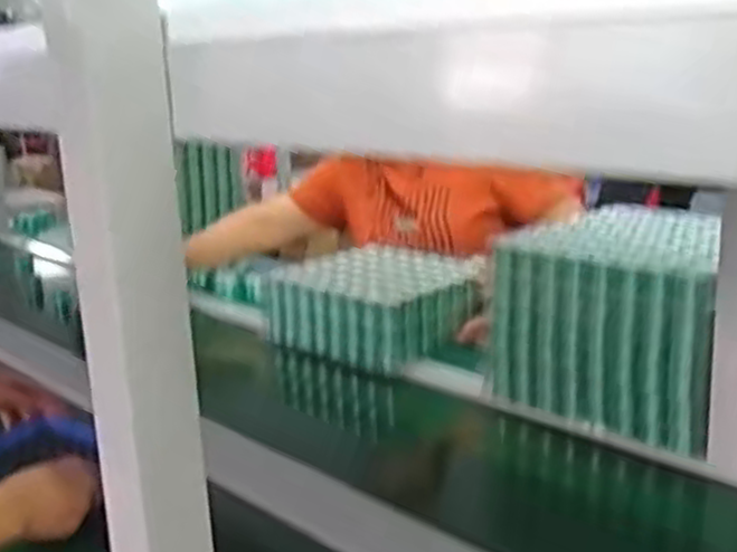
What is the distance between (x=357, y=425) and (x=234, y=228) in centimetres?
60.6

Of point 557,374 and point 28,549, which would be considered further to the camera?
point 557,374

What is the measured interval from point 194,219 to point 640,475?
4.108ft

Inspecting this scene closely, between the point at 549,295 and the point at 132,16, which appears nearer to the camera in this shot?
the point at 132,16

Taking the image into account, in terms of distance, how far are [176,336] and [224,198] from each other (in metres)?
1.72

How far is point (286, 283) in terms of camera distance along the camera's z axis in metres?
1.42

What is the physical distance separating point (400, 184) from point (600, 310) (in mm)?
722

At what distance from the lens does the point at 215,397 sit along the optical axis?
212.9 cm

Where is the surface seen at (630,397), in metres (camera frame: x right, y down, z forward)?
(0.315, 0.146, 1.048)

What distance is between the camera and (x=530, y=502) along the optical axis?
3.964 feet

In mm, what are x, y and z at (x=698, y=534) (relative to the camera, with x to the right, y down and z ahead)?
(392, 308, 1043)

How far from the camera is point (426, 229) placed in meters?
1.66

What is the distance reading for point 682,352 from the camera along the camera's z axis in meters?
0.99

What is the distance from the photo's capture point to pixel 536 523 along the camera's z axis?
1208 mm

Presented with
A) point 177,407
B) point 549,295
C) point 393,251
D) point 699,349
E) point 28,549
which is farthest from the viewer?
point 393,251

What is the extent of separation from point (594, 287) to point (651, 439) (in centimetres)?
19.3

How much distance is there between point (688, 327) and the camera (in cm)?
97.8

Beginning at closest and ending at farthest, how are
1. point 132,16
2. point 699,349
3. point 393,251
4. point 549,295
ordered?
point 132,16 < point 699,349 < point 549,295 < point 393,251

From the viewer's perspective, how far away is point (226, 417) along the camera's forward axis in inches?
85.18

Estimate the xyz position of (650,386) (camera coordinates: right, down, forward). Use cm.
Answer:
(33.0, 12.9, 102.2)

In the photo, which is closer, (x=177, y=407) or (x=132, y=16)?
(x=132, y=16)

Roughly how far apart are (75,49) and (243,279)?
1484 millimetres

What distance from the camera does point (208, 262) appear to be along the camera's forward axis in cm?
181.1
